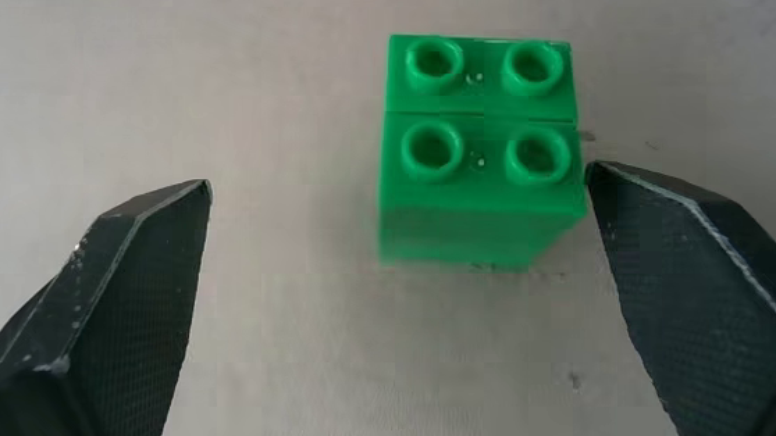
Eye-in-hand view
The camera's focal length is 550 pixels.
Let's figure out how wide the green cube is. 31 mm
